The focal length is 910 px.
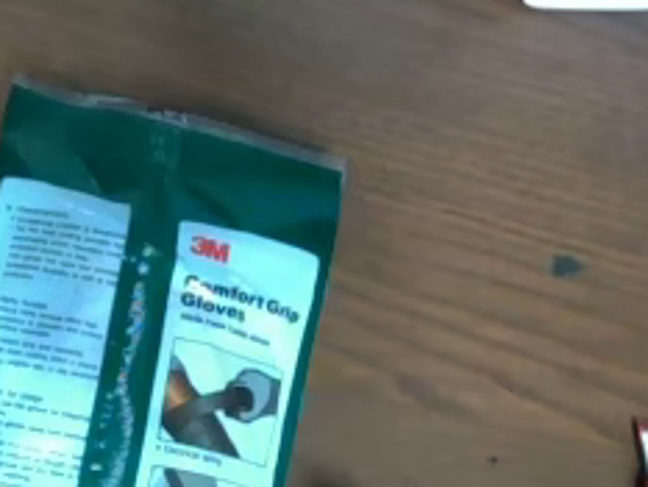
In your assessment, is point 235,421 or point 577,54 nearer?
point 235,421

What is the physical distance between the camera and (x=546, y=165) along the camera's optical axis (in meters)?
0.457

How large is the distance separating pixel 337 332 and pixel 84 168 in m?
0.133

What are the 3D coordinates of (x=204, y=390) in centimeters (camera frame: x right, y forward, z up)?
(-4.4, 32.8, -5.4)

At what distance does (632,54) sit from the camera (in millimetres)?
490

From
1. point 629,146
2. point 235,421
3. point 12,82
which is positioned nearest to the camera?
point 235,421

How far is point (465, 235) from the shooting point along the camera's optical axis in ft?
1.422

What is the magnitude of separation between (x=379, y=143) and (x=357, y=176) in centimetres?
2.0

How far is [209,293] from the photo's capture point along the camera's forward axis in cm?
33.9

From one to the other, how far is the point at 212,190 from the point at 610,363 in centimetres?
20.4

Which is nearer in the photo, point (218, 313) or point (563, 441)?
point (218, 313)

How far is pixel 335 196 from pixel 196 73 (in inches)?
3.49

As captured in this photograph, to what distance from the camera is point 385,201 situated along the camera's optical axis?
424 millimetres

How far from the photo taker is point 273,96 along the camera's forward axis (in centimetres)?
42.0

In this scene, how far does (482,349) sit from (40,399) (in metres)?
0.204

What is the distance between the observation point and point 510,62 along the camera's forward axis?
1.528 feet

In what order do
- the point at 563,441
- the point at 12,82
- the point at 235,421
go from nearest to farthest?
the point at 235,421 → the point at 12,82 → the point at 563,441

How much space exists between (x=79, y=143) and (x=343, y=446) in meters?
0.167

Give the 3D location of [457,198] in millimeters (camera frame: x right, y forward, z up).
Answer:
(57, 437, 19)

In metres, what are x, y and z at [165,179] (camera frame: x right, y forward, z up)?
(-0.062, 0.349, 0.025)

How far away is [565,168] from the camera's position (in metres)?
0.460

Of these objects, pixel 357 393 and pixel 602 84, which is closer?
pixel 357 393

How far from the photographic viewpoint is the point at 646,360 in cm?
44.7
